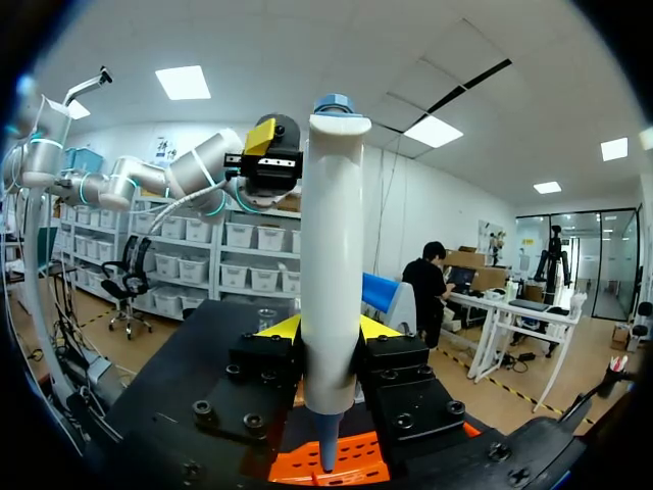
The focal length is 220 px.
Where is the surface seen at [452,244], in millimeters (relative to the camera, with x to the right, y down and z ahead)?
(2191, 113, 3445)

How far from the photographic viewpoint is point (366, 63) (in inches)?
54.59

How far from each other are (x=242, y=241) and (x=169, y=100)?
2.14m

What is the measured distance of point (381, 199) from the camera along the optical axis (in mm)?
3034

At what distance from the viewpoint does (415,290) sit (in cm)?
174.0

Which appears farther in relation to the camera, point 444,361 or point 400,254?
point 400,254

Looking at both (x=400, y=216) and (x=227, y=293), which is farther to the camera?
(x=400, y=216)

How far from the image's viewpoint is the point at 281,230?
2.13 m

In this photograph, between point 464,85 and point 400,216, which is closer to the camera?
point 464,85

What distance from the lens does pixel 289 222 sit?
2.58 m

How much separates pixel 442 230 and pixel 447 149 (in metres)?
1.39

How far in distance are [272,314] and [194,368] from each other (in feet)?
1.10

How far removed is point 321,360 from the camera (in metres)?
0.08

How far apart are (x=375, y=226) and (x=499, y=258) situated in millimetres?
3522

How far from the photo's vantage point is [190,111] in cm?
207.2

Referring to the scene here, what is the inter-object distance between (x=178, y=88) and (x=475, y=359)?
13.300ft

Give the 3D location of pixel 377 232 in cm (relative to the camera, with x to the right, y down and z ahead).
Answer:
(65.0, -8.5, 299.7)

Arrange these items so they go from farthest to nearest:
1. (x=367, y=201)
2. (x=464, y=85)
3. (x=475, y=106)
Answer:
1. (x=367, y=201)
2. (x=475, y=106)
3. (x=464, y=85)

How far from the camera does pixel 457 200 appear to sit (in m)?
3.51

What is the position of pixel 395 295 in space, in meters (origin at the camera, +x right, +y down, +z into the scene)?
(0.126, 0.111, 0.396)

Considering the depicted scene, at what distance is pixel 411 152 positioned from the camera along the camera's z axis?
300.3cm

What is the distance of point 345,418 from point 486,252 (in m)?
4.73

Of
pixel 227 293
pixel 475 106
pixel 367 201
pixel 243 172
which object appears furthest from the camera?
pixel 367 201
